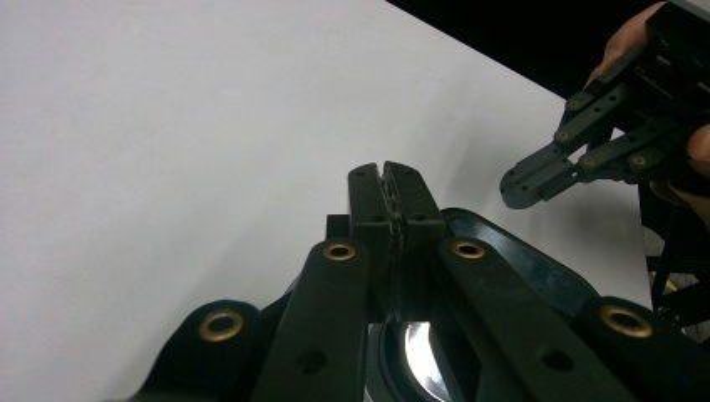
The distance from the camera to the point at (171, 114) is 229 mm.
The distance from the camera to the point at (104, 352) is 145 mm.
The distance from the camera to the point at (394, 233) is 89 mm.
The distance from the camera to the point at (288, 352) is 51 mm.
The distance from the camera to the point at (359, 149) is 266 mm.
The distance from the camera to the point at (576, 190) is 322 mm.
